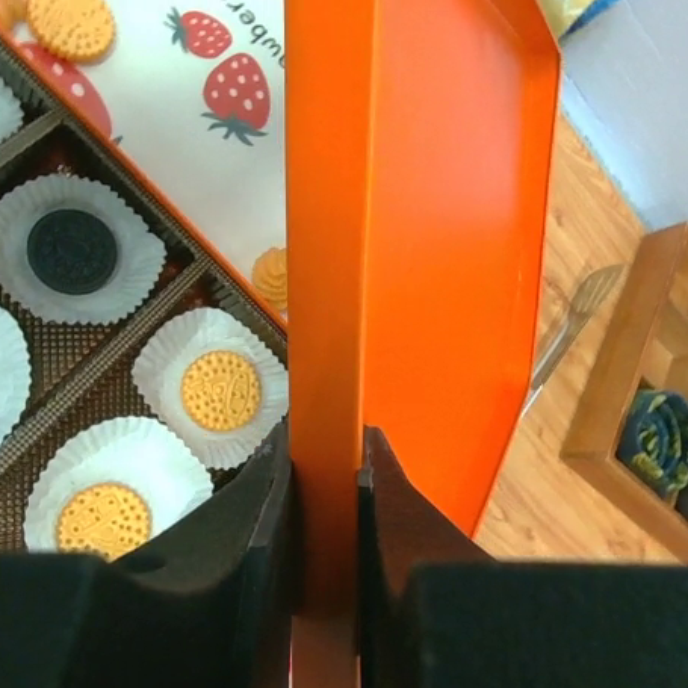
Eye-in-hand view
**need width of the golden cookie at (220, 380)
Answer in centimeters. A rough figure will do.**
Somewhere near 5cm.

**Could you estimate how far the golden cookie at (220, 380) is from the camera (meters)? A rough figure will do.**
Roughly 0.39m.

